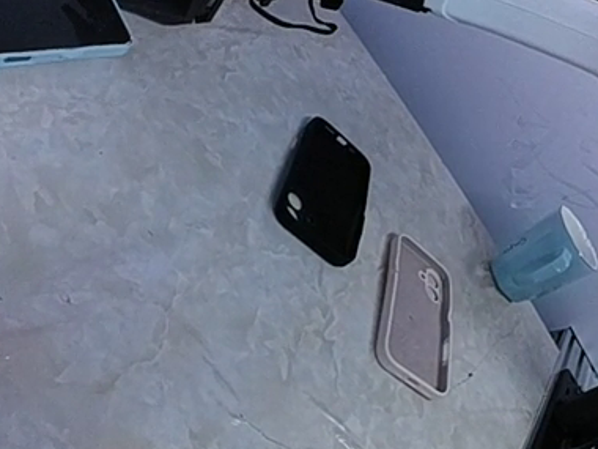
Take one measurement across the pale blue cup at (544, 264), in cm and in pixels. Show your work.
Physical size ≈ 7.2 cm
Endpoints: (525, 233), (559, 287)
Apparent size = √((559 - 525)² + (287 - 233)²) = 64 px
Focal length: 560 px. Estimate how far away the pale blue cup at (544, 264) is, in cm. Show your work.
Depth = focal length × physical size / apparent size = 560 × 7.2 / 64 = 63.0 cm
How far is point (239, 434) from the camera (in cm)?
29.2
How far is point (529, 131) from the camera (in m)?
0.73
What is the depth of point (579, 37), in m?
0.36
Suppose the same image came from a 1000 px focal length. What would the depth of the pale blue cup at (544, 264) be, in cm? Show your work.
Depth = focal length × physical size / apparent size = 1000 × 7.2 / 64 = 112.5 cm
